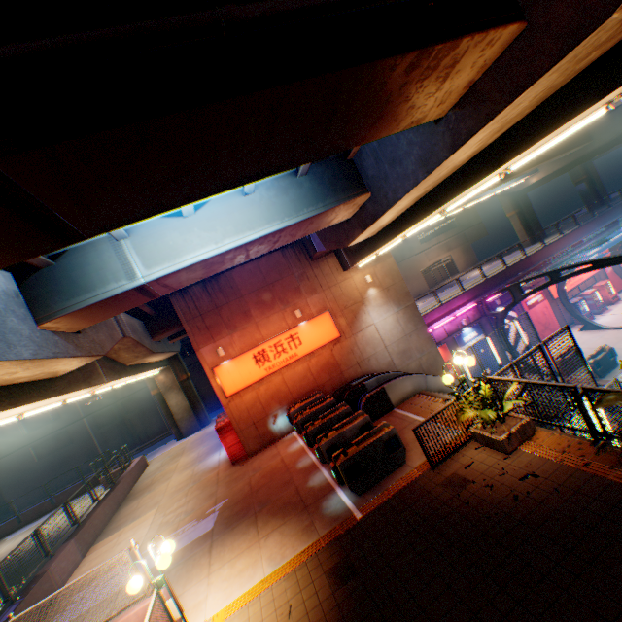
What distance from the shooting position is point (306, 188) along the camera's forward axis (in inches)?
371

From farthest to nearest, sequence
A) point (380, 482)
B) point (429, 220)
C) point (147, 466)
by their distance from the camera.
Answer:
point (147, 466)
point (429, 220)
point (380, 482)

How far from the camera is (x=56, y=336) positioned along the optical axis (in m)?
7.88

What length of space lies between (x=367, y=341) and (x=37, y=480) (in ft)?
128

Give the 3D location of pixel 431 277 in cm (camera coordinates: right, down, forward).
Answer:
(1983, -550, 5097)

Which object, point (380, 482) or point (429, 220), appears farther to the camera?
point (429, 220)

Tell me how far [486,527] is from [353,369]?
1137cm

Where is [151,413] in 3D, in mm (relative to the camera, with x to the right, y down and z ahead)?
(-18651, 11961, 36281)

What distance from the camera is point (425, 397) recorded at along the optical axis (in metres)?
12.3

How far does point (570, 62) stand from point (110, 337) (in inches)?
557

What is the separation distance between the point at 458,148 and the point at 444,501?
7.71 meters

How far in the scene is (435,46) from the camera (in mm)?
4289

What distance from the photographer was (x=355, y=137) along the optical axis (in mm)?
5758

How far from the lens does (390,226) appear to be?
39.9 feet

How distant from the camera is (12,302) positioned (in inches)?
266

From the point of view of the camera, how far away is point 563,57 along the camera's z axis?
4.52 meters

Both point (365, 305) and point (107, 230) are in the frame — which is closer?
point (107, 230)

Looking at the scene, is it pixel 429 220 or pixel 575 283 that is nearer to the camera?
pixel 429 220

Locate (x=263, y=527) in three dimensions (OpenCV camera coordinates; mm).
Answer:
(-1395, 6399, 9203)

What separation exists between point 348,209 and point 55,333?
30.1 ft

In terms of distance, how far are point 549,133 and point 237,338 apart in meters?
13.8

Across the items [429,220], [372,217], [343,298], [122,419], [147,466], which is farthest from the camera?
[122,419]

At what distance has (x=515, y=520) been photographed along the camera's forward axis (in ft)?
18.8
